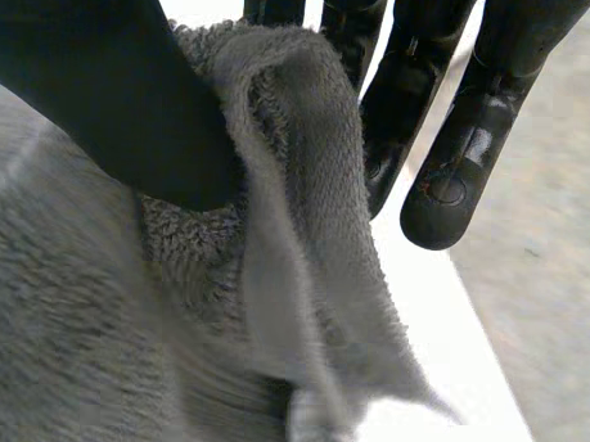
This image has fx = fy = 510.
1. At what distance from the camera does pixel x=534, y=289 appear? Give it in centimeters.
~65.1 centimeters
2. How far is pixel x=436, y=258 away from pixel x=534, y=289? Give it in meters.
~0.127 meters
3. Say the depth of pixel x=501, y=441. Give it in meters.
~0.491 meters
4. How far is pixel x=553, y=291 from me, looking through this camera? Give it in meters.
~0.636 meters
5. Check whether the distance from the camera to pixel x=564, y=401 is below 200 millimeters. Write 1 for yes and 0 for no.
0
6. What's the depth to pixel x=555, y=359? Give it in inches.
~23.8 inches
